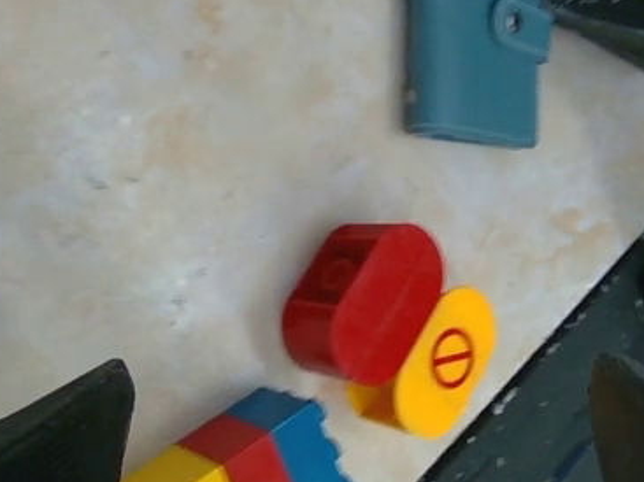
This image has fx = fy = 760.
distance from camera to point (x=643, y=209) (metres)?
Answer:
That's 0.429 metres.
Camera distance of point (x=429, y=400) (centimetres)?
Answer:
Close to 28.6 centimetres.
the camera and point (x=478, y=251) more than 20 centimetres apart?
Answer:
Yep
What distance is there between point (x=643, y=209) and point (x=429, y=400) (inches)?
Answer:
Around 8.6 inches.
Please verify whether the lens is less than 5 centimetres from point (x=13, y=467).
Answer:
Nope
